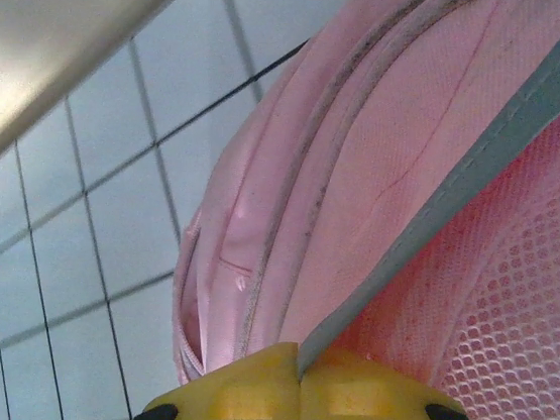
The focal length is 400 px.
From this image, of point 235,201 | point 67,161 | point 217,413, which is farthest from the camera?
point 67,161

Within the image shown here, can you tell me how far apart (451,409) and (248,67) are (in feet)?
0.816

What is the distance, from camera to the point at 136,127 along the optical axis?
328mm

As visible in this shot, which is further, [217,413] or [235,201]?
[235,201]

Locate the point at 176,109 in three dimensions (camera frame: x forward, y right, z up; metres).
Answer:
(0.305, -0.079, 0.076)

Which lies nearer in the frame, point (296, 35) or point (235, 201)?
point (235, 201)

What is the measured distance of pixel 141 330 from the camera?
12.48 inches

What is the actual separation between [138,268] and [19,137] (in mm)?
232

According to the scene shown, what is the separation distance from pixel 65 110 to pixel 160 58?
133 millimetres

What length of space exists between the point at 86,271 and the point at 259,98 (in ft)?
0.741

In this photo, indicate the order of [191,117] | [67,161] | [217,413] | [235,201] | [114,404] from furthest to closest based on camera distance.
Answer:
[67,161] → [114,404] → [191,117] → [235,201] → [217,413]

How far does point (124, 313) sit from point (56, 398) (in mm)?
136

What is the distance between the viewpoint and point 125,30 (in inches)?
13.43

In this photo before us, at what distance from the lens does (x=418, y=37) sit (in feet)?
0.438

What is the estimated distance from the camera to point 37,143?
408mm

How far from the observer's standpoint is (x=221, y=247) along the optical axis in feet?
0.541

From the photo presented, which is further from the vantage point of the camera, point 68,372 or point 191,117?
point 68,372

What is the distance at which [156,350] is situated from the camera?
30.7 centimetres

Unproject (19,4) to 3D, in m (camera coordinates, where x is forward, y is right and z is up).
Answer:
(0.309, -0.199, 0.157)

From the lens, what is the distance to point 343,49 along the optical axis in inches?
6.16

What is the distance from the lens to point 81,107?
0.370m

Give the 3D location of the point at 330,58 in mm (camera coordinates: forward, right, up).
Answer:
(158, 20, 60)
